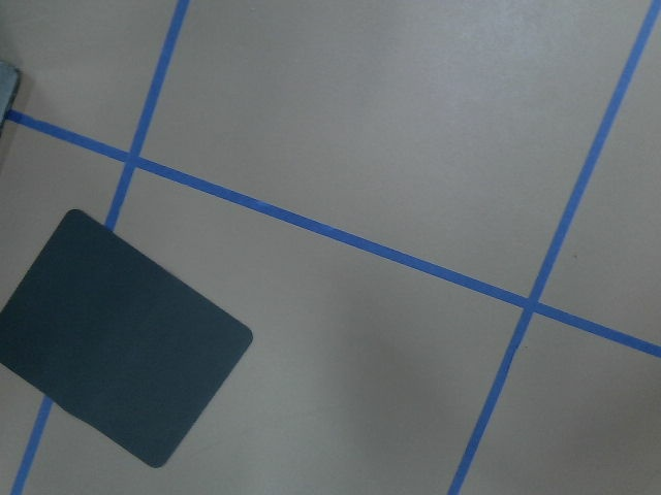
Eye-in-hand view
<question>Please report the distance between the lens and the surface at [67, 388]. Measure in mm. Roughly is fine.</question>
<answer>453</answer>
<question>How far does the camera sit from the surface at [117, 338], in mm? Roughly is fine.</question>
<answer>449</answer>
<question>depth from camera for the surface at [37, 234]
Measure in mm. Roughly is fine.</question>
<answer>443</answer>
